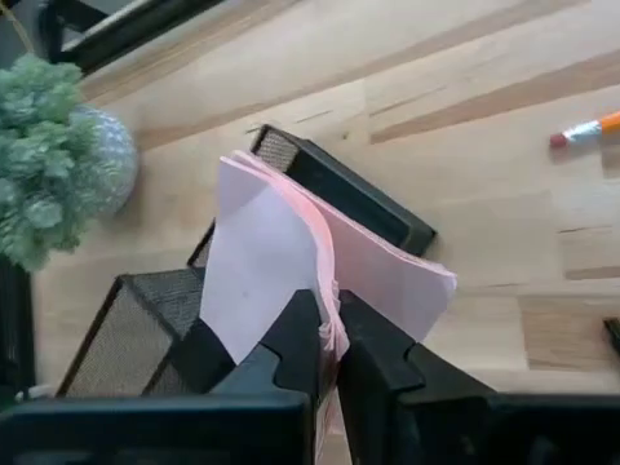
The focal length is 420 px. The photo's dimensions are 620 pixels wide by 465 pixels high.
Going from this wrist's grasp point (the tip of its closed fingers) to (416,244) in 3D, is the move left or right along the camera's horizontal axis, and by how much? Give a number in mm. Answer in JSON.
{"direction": "right", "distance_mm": 51}

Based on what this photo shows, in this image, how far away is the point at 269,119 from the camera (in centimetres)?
29.5

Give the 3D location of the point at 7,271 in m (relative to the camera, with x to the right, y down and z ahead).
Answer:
(-0.333, 0.043, 0.440)

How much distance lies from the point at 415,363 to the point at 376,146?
0.204 m

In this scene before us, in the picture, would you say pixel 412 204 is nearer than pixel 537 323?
No

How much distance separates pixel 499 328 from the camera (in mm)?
222

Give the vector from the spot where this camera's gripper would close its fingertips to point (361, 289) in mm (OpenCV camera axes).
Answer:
(10, -2, 15)

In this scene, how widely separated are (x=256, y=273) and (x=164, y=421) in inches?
3.61

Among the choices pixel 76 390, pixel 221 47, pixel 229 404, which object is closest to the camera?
pixel 229 404

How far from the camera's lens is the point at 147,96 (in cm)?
35.5

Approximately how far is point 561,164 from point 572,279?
5.7 cm

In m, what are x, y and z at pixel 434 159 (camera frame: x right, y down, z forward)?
(0.070, -0.041, 0.240)

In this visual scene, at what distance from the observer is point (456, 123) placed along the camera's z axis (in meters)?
0.235

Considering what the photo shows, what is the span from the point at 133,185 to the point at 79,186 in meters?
0.073

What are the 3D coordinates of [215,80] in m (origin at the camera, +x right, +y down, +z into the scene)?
(-0.073, -0.117, 0.319)

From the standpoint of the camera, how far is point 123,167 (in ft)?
1.078

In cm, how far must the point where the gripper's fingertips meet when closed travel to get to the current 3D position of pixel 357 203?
13.4

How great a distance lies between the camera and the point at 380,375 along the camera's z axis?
0.064 m

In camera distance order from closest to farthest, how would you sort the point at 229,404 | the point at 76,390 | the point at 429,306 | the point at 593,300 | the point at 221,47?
the point at 229,404 < the point at 429,306 < the point at 593,300 < the point at 76,390 < the point at 221,47

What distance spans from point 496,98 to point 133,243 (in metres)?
0.298

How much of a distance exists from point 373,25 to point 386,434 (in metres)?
0.253

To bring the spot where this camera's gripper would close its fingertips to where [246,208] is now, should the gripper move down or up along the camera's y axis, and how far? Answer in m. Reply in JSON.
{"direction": "up", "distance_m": 0.026}

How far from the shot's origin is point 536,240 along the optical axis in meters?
0.216

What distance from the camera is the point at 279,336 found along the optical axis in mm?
77

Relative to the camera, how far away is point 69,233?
0.979 ft

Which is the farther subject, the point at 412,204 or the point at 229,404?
the point at 412,204

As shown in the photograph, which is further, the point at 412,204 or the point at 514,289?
the point at 412,204
